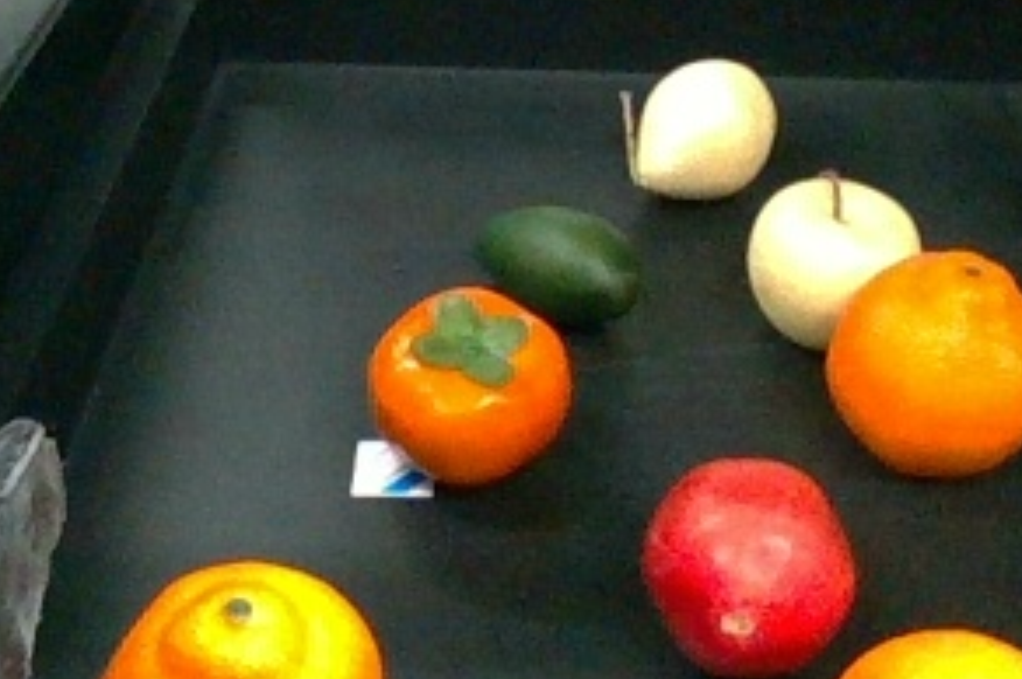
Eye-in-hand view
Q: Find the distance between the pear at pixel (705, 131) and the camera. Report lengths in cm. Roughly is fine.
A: Approx. 79 centimeters
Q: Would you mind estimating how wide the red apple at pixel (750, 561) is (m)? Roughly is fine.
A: Approx. 0.07 meters
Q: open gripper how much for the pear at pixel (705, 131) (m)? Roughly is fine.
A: Approx. 0.08 meters
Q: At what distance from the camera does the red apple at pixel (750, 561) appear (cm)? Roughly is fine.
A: Approx. 51 centimeters
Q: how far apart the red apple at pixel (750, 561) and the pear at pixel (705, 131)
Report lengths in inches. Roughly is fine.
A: Approx. 13 inches
